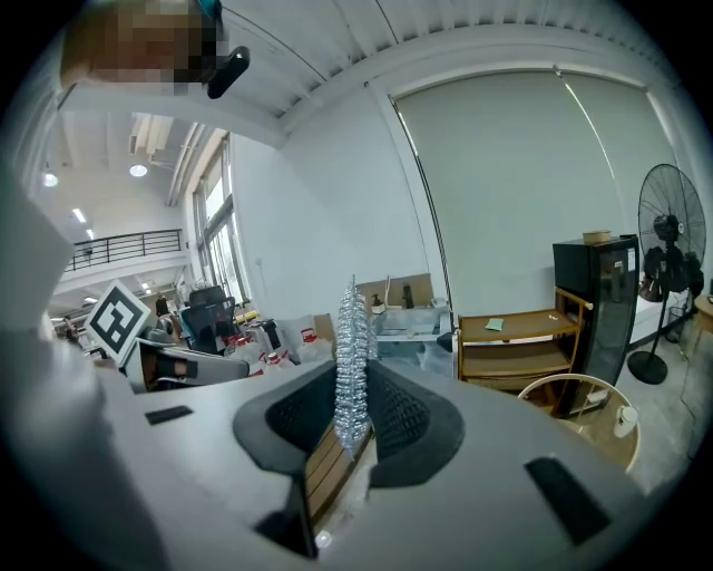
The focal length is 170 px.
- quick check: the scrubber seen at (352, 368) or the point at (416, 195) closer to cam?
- The scrubber seen at (352, 368).
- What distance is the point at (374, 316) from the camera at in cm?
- 116.2cm.
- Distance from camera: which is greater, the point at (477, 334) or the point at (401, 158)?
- The point at (401, 158).
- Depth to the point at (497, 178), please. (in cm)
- 92.3cm.
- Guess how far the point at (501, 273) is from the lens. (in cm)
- 102.8cm.
